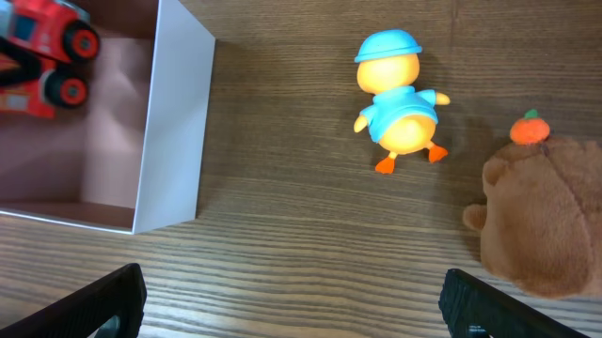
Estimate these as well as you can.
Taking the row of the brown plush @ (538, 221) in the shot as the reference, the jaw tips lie below it.
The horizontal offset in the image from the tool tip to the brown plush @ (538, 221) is 6 inches right.
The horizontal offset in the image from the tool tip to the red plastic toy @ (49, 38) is 8 inches left.
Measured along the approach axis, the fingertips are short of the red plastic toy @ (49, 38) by 8 inches.
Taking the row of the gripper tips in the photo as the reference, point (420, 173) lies above it.
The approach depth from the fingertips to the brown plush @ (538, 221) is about 4 inches.
